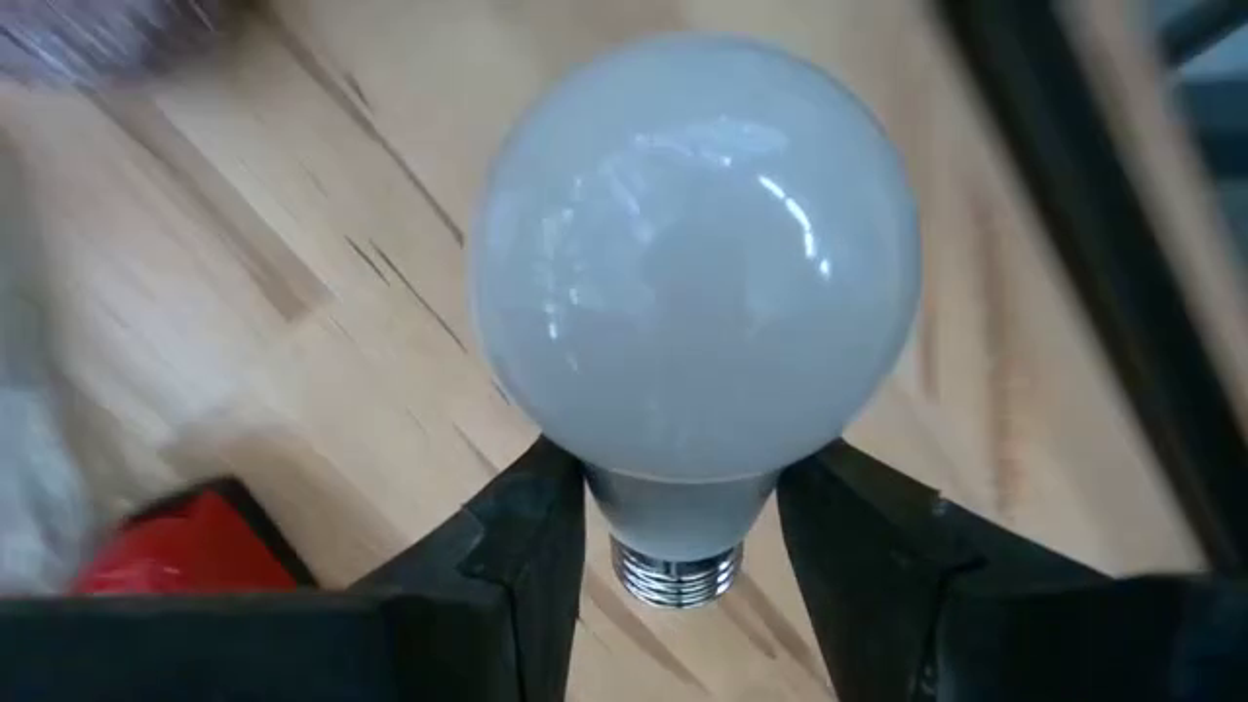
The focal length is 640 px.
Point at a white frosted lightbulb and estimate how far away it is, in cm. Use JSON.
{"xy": [695, 311], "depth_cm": 6.8}
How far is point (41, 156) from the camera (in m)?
0.174
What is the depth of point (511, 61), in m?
0.168
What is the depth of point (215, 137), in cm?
17.4
